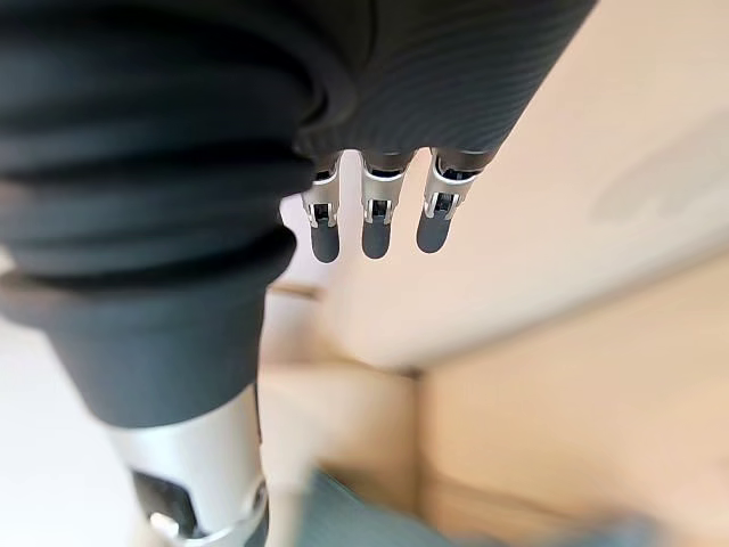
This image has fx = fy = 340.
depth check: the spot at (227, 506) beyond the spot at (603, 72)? no
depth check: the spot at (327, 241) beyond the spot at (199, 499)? yes
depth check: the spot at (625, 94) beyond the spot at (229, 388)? yes
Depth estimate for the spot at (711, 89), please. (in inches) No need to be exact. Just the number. 6
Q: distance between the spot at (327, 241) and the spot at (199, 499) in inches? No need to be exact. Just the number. 5
